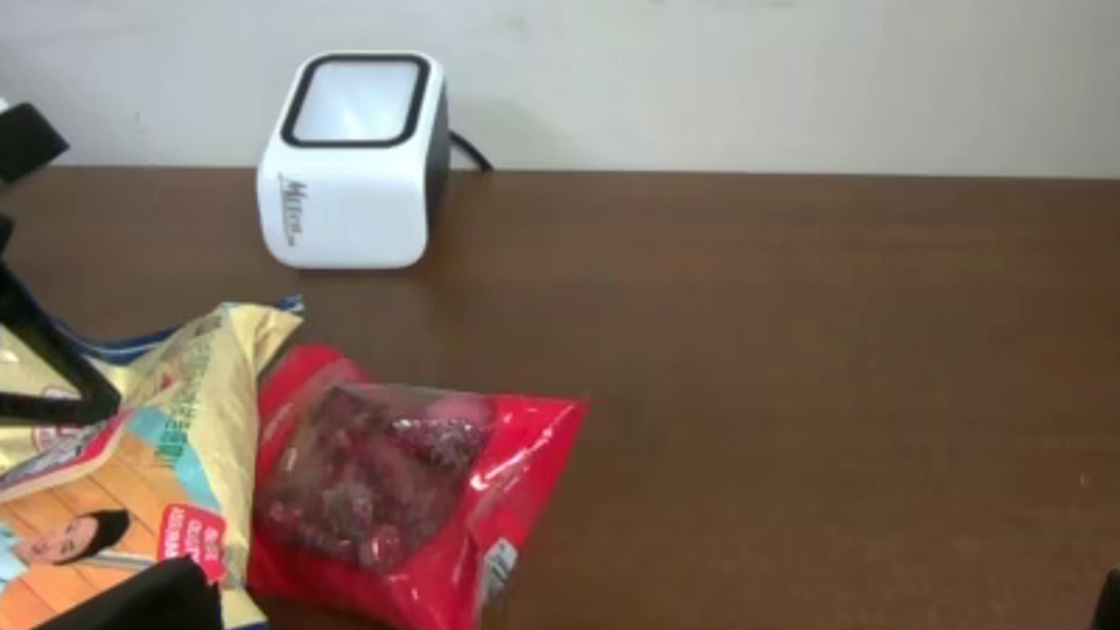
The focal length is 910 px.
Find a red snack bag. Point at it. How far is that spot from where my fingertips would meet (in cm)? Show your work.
Where the fingertips would meet: pixel (647, 610), depth ≈ 9.5 cm
Red snack bag: pixel (407, 474), depth ≈ 29.9 cm
Ahead = object depth − fingertip depth = 29.9 − 9.5 = 20.4 cm
Right of the fingertips ≈ -8.0 cm
Down from the fingertips ≈ 3.0 cm
Straight-line distance = √(ahead² + right² + down²) = √(20.4² + (-8.0)² + 3.0²) = 22.1 cm
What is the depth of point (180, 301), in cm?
47.4
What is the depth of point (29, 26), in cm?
58.5
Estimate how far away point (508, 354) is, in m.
0.434
